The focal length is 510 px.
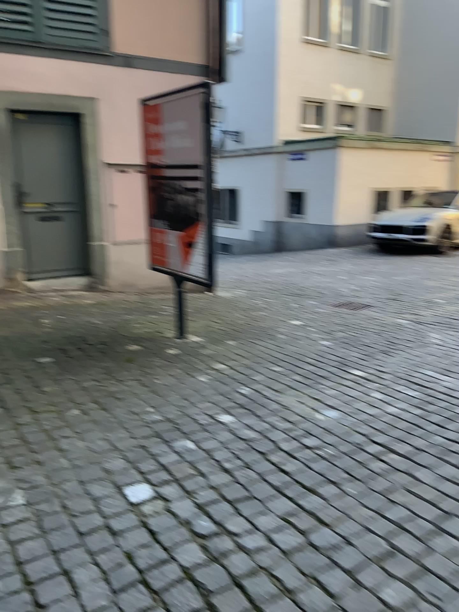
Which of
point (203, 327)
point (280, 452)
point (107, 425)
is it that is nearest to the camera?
point (280, 452)

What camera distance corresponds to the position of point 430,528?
6.03 feet

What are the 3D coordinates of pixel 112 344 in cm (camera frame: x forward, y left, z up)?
(385, 88, -34)

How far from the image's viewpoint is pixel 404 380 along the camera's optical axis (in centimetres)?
336

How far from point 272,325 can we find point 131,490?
2.86 metres

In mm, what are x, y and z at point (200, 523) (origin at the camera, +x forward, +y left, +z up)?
(1830, 100, -809)

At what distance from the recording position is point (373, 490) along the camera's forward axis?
2.07 metres

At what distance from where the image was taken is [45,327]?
424 centimetres

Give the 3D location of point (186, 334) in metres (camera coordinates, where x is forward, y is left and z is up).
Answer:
(4.23, 0.35, -0.30)

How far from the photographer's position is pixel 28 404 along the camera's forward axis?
2.75 m

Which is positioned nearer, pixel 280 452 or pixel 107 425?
pixel 280 452

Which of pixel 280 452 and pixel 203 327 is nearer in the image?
pixel 280 452

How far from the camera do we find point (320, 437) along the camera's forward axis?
2520 mm

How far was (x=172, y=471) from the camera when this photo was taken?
216cm

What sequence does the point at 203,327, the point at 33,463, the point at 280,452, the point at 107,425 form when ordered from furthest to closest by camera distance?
the point at 203,327, the point at 107,425, the point at 280,452, the point at 33,463

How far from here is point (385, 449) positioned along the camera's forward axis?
7.93ft

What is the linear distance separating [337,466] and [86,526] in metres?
1.09

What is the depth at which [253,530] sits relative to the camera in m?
1.80

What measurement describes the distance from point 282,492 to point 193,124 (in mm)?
3064

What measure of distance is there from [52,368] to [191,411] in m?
1.12

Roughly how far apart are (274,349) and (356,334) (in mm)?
915

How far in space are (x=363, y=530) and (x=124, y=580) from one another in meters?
0.84
